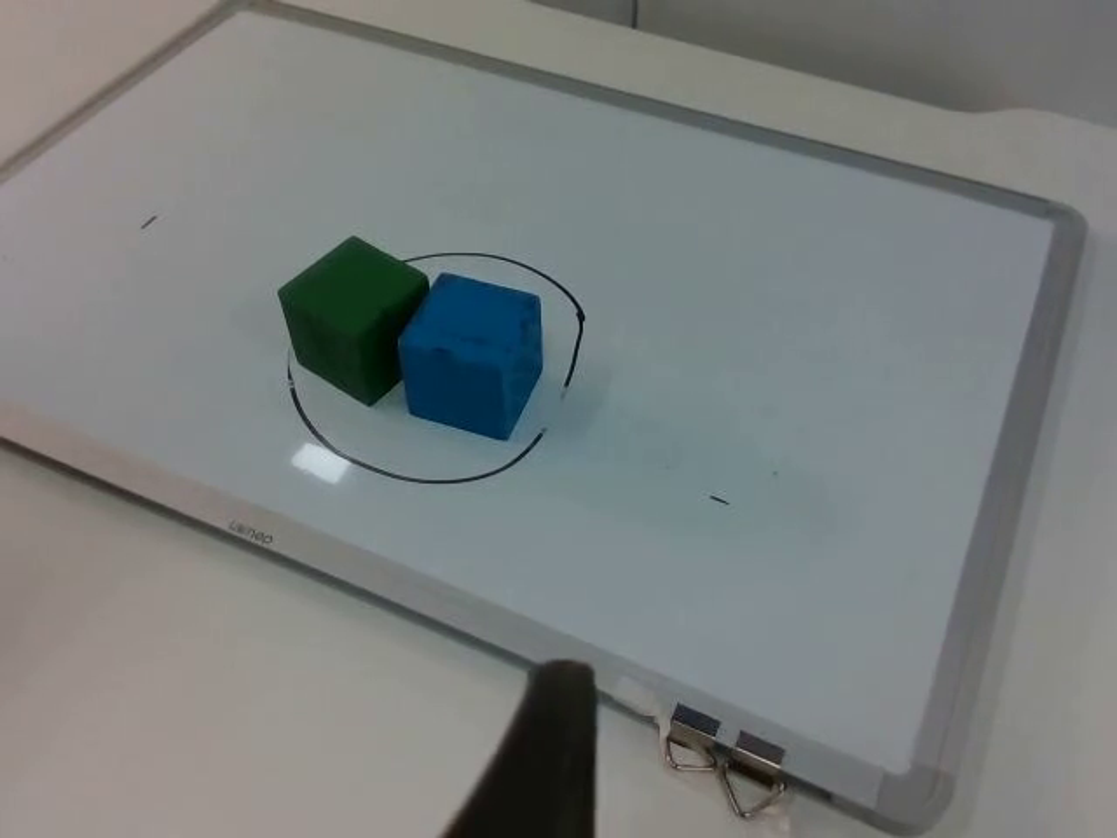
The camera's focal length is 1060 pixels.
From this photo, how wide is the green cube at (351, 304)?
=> Approximately 2.3 in.
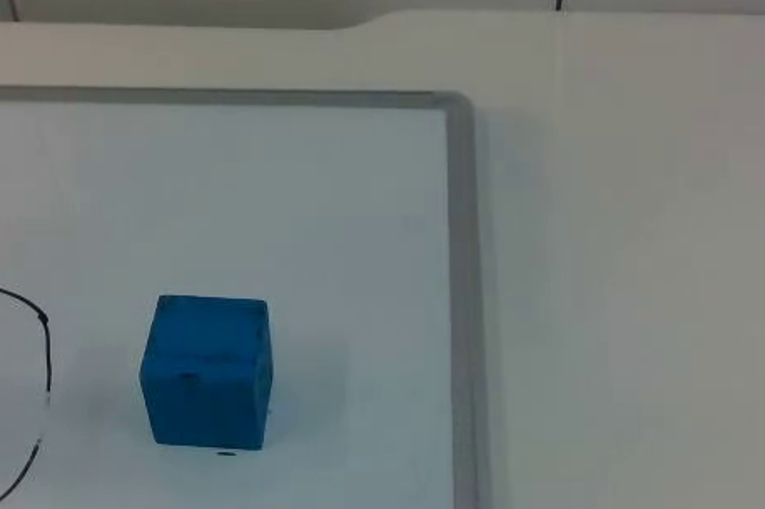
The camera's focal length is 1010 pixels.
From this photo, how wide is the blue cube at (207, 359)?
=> Approximately 2.3 in.
